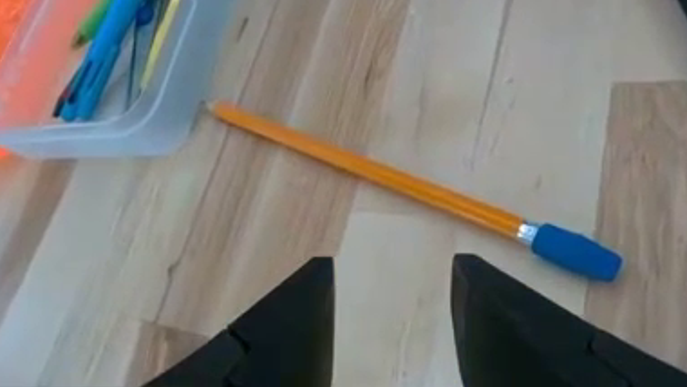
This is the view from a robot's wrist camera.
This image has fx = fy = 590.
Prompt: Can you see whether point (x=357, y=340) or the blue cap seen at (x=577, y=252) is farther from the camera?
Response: The more distant is point (x=357, y=340).

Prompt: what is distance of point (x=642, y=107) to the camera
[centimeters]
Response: It's 19.4 centimeters away.

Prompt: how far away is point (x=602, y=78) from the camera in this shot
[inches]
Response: Roughly 8.1 inches from the viewpoint.

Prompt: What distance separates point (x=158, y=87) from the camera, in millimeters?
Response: Looks like 266 millimeters.

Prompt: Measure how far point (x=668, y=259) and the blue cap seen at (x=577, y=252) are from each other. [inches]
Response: Just about 1.0 inches.

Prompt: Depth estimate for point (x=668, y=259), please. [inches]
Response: About 6.7 inches from the camera.

